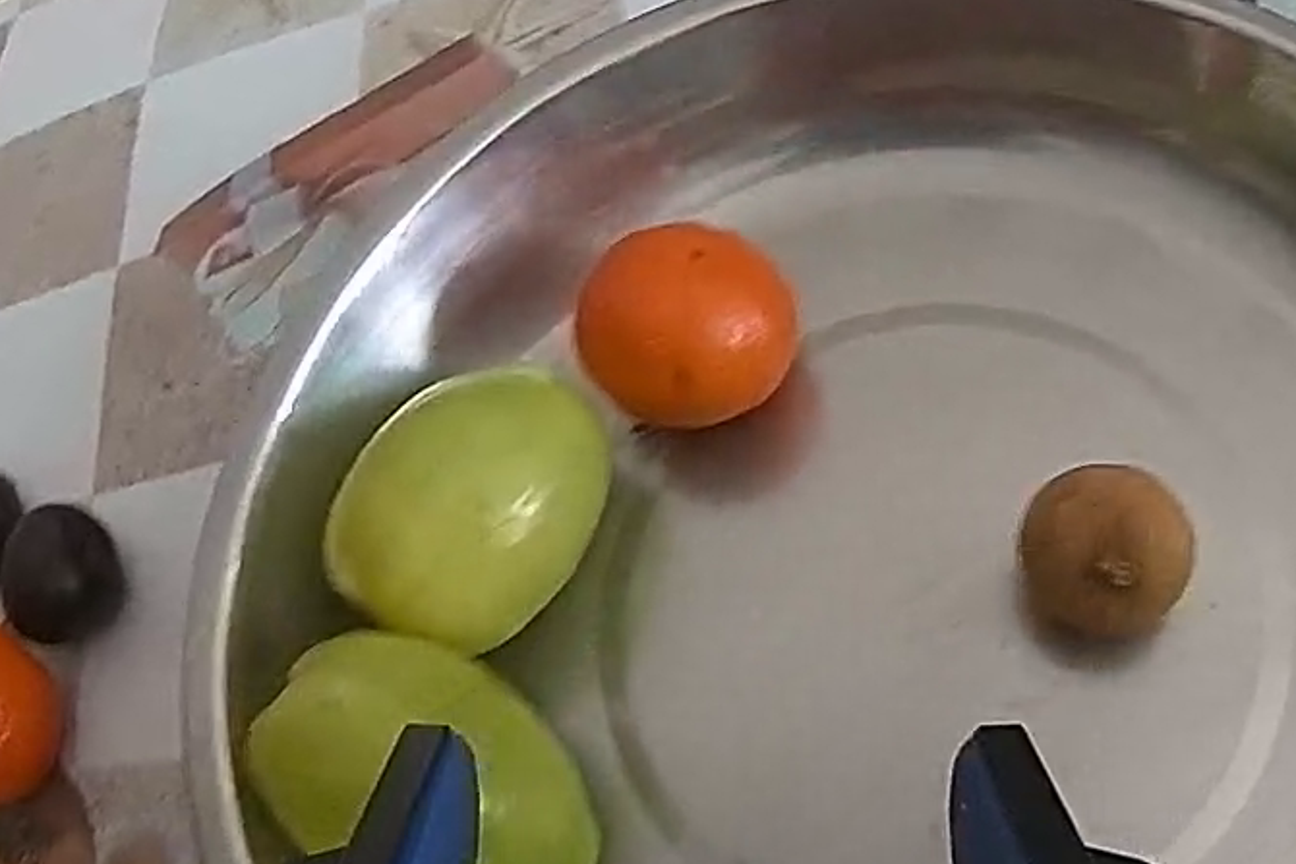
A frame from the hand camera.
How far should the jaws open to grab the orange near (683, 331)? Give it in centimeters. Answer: I'd estimate 3.7 centimeters.
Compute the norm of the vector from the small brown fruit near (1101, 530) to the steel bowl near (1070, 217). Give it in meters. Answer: Just about 0.074 meters.
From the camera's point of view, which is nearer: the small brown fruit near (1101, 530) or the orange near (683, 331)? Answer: The small brown fruit is closer.
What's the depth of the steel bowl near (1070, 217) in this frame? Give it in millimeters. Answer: The steel bowl near (1070, 217) sits about 213 millimeters away.
